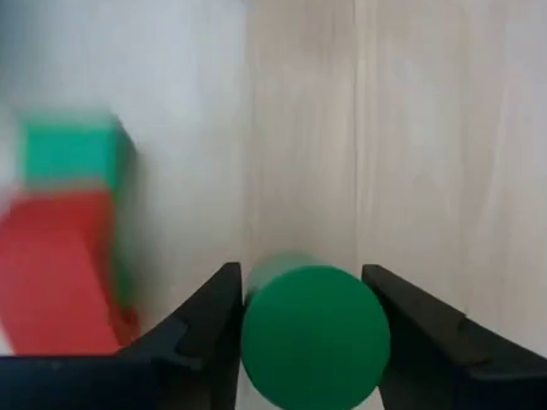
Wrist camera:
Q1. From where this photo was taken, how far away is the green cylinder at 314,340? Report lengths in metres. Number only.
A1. 0.075

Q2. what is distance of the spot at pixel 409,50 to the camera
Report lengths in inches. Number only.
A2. 7.1

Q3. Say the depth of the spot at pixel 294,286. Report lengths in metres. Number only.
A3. 0.075

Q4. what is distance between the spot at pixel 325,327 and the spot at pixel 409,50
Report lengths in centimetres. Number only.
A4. 14.6

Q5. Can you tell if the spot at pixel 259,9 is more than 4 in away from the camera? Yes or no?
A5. Yes

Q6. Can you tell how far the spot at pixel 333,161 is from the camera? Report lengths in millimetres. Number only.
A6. 169

